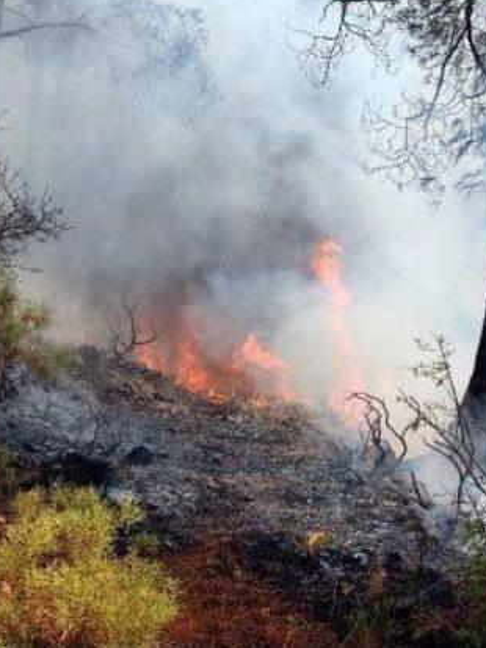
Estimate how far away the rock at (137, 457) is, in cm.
616.8
